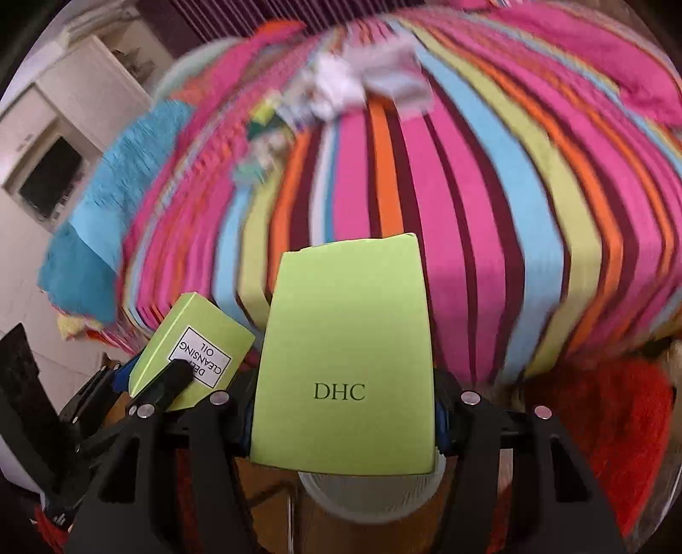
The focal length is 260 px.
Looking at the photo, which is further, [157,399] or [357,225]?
[357,225]

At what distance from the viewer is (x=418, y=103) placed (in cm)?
21.9

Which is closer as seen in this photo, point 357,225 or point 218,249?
point 357,225

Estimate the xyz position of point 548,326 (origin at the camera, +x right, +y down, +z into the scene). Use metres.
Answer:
(0.174, 0.039, 0.172)

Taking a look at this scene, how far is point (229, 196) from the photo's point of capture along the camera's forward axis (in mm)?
307

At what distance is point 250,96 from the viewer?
21.90 inches

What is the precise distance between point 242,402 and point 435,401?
66 mm

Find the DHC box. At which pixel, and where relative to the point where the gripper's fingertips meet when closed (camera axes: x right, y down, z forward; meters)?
[345,362], offset (-0.001, -0.010, -0.047)

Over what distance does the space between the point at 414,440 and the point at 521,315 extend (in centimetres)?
15.1

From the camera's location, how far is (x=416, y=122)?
0.758ft

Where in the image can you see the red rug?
(610, 426)

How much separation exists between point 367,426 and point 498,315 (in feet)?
0.48

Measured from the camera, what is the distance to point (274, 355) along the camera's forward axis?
87mm

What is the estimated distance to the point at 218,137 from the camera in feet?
1.56

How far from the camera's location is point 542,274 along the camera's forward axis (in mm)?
140

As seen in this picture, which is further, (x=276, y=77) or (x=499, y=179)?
(x=276, y=77)

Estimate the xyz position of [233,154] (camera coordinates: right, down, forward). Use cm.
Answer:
(-19.0, -21.4, 37.7)

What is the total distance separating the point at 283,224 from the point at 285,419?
0.19 meters

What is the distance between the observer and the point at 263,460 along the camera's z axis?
65mm
